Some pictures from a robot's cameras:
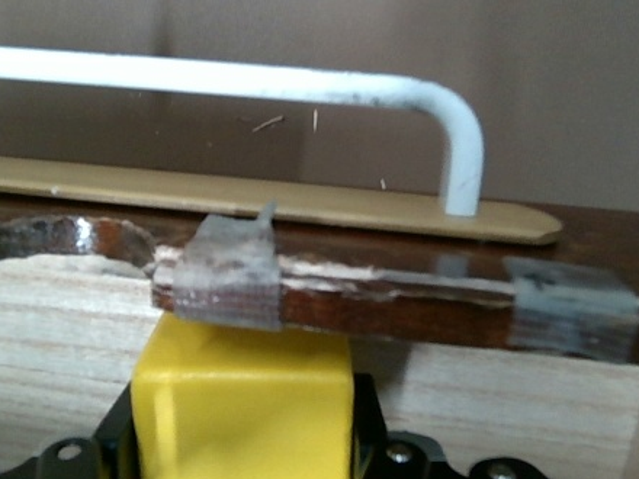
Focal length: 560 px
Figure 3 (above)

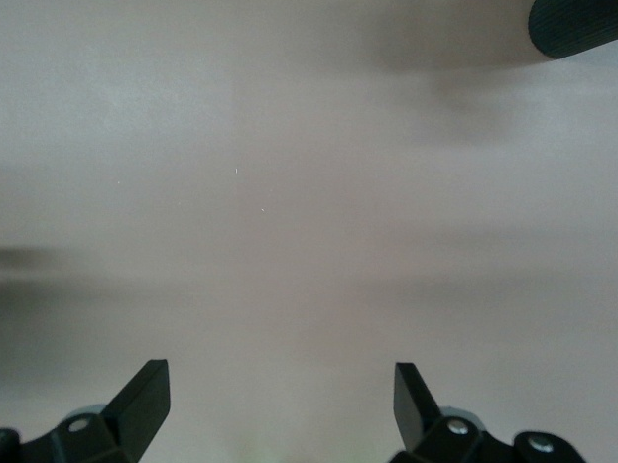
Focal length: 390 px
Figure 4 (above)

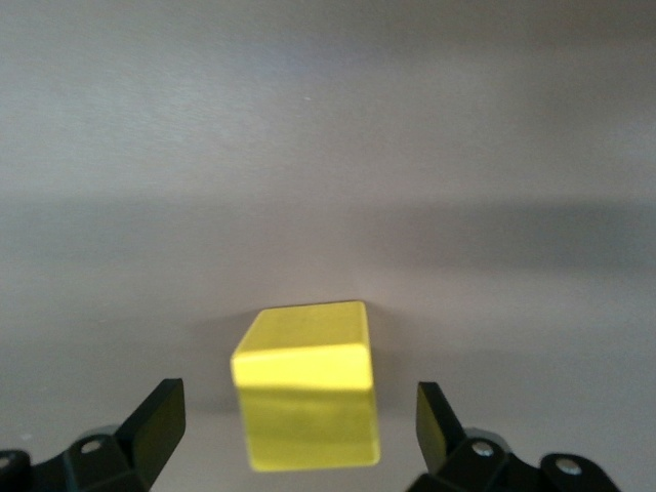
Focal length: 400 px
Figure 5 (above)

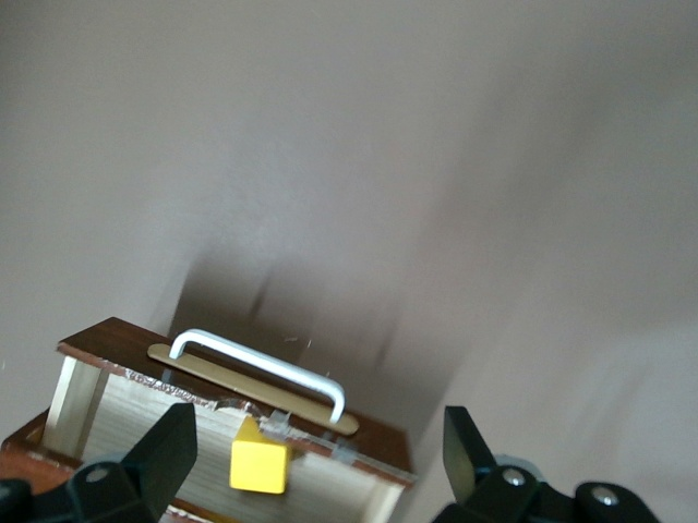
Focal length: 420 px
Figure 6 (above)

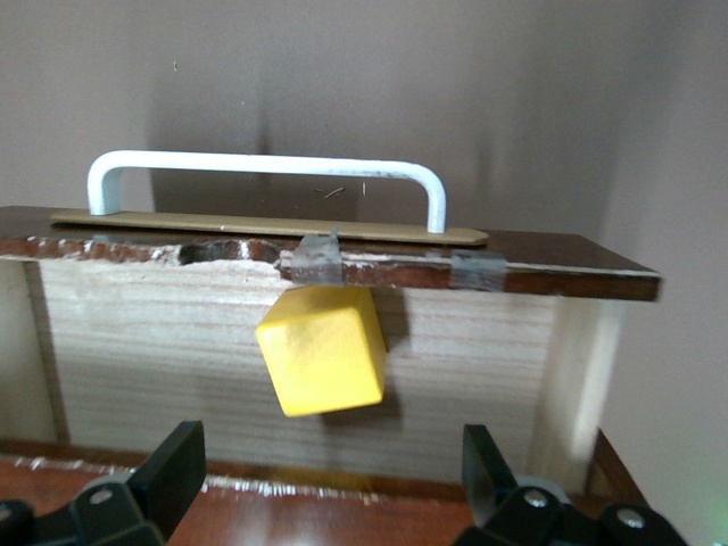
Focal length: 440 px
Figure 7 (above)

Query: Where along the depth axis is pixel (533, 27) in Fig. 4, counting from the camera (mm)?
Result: 504 millimetres
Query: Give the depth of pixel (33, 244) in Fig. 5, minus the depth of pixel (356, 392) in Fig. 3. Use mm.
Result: 45 millimetres
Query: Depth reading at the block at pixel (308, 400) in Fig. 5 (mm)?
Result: 144 millimetres
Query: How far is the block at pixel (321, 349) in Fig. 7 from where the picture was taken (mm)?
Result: 202 millimetres
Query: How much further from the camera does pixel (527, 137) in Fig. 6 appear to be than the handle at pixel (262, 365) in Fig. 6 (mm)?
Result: 95 millimetres
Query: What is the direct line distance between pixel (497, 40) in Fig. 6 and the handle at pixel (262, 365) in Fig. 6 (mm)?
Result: 424 millimetres
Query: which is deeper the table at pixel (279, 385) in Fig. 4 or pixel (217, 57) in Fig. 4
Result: the table at pixel (279, 385) in Fig. 4
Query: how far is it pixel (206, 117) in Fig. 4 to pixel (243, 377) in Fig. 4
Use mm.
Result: 412 millimetres
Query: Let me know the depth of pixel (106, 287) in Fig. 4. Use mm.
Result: 596 millimetres
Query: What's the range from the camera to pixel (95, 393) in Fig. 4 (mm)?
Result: 636 millimetres
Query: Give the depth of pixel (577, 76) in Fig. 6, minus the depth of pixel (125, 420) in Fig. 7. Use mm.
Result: 181 millimetres
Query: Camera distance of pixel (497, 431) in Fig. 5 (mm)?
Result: 197 millimetres
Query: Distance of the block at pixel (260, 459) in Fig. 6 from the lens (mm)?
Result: 384 millimetres
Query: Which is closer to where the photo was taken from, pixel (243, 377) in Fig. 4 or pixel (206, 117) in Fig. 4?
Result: pixel (206, 117) in Fig. 4
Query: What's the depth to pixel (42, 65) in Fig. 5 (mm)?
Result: 174 millimetres
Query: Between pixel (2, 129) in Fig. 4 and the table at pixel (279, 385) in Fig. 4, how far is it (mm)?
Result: 564 millimetres
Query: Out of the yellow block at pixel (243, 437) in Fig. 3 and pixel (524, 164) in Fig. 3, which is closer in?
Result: the yellow block at pixel (243, 437) in Fig. 3
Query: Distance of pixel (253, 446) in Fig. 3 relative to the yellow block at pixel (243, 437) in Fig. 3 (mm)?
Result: 3 millimetres
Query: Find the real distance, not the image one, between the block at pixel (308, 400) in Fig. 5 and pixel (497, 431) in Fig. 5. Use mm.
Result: 112 millimetres
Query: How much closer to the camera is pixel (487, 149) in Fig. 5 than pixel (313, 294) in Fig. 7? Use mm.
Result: 54 millimetres
